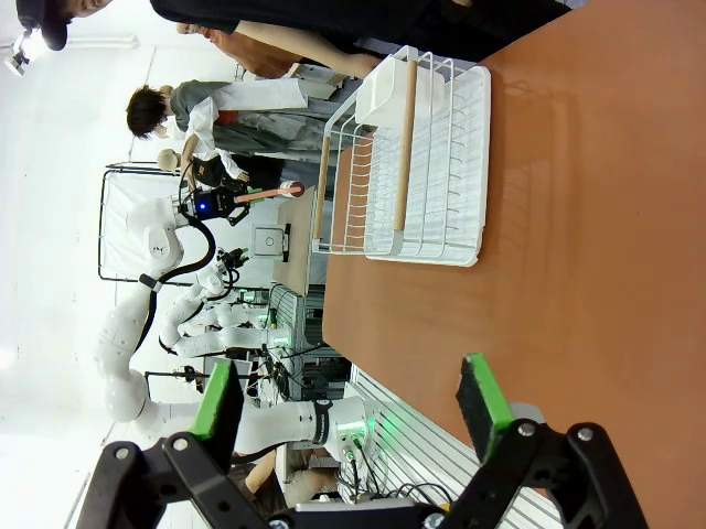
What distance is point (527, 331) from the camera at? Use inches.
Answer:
18.7 inches
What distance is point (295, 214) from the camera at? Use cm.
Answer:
266.7 centimetres
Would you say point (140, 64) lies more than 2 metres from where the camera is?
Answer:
yep
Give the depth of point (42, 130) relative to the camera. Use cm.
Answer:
255.0 centimetres
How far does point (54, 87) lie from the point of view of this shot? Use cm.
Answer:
255.6 centimetres
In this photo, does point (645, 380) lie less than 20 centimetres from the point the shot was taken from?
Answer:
nope
